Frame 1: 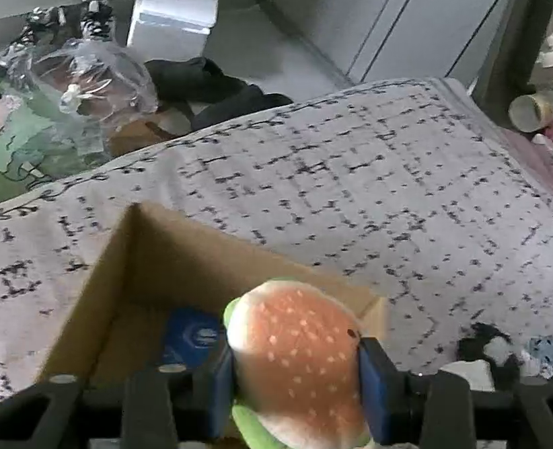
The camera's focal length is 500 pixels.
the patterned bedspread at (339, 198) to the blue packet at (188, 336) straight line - 200 mm.
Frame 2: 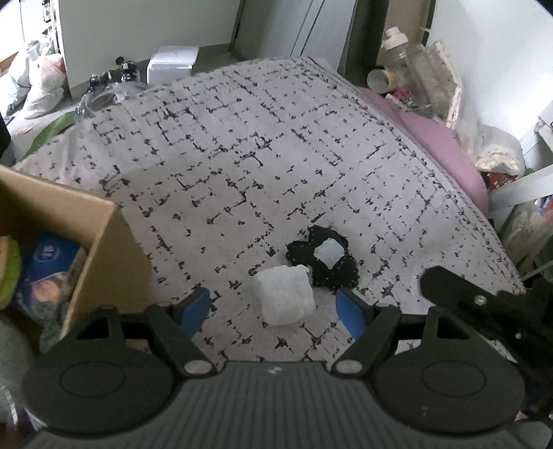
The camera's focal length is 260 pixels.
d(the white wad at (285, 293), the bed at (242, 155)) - 149 mm.
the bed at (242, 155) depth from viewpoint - 254 mm.
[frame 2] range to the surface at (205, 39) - 1026 mm.
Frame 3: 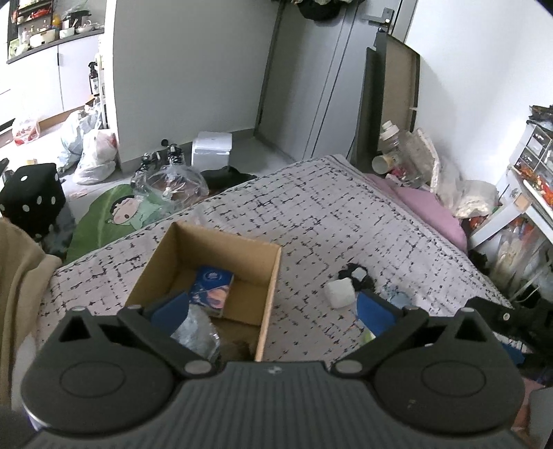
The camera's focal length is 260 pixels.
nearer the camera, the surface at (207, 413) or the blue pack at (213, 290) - The surface at (207, 413).
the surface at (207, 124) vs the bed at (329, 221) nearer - The bed at (329, 221).
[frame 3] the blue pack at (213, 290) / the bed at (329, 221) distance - 270 mm.
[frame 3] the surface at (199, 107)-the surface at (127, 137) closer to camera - The surface at (127, 137).
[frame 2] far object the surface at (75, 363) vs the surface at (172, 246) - The surface at (172, 246).
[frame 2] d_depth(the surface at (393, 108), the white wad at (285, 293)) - 256 mm.
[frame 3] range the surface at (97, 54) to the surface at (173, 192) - 955 mm.
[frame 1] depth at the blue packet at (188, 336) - 287 mm.
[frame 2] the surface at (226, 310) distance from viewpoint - 183 mm.
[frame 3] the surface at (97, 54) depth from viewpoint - 892 mm.
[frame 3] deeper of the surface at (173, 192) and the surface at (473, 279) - The surface at (173, 192).
